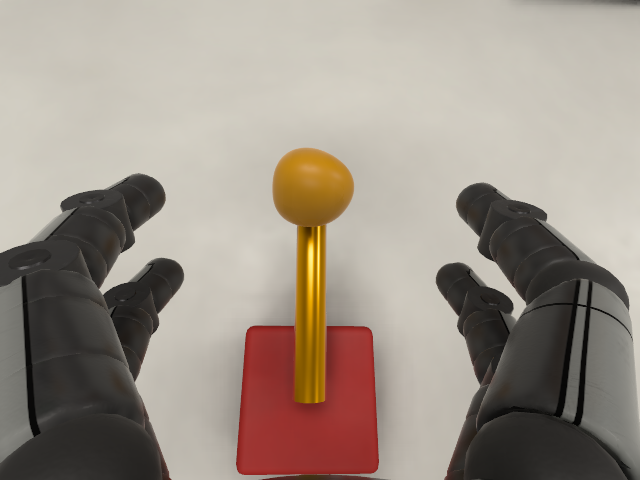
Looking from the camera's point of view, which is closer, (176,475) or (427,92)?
(176,475)

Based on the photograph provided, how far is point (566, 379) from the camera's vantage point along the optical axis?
0.157ft

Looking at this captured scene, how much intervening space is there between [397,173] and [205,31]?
285mm

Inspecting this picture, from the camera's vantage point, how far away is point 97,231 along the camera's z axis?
0.087m

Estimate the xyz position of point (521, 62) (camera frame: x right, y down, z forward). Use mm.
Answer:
(242, -213, 399)

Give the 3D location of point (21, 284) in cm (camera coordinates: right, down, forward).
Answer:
(-5.6, 0.8, 6.2)

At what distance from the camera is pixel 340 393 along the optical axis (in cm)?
21.8

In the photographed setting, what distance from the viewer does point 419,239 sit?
0.316 meters

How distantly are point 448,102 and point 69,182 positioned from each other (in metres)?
0.402

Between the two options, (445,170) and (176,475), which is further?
(445,170)

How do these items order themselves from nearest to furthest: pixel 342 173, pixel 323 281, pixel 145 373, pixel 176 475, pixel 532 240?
pixel 532 240 → pixel 342 173 → pixel 323 281 → pixel 176 475 → pixel 145 373

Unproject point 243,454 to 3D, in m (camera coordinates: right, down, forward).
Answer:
(-0.047, 0.132, 0.204)

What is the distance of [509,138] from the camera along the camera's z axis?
360 millimetres

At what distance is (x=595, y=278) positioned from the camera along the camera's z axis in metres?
0.072

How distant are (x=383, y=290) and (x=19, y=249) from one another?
260 mm

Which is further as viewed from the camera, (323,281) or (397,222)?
(397,222)

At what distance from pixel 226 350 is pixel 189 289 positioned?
0.206ft

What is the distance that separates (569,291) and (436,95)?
364mm

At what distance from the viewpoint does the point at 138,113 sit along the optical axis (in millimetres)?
351

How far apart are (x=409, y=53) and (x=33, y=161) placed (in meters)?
0.420

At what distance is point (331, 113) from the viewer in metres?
0.361

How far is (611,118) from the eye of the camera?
376 millimetres

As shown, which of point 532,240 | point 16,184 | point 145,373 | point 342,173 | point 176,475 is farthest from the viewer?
point 16,184
